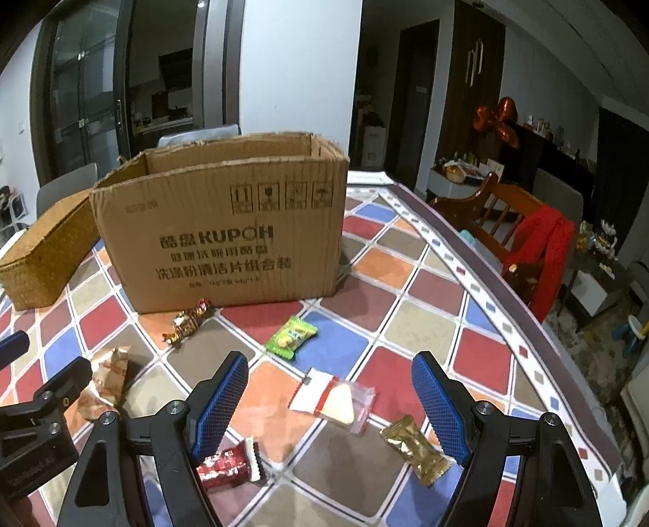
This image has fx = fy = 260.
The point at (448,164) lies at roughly 2.042 m from the camera.
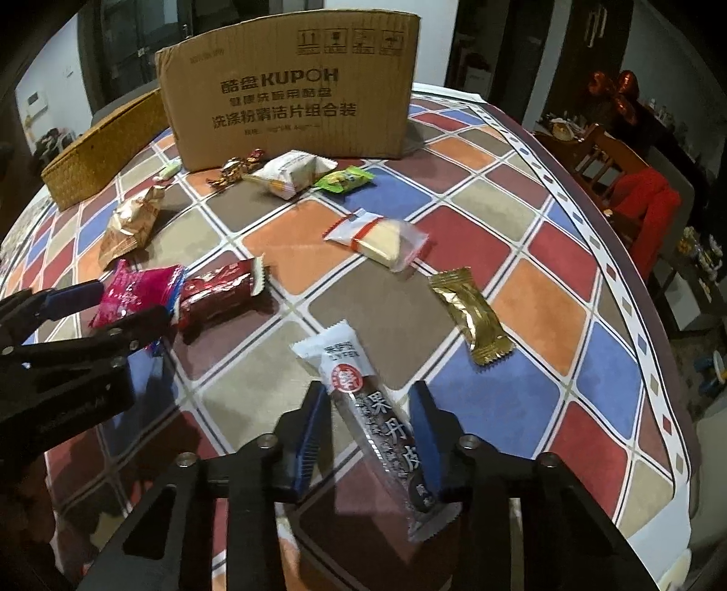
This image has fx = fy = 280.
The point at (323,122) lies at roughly 0.205 m from the camera.
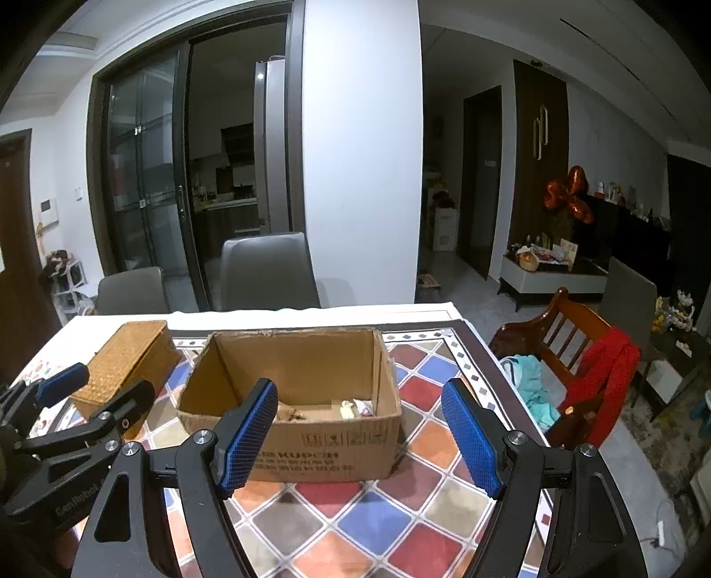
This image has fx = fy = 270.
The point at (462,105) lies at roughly 2.601 m from the camera.
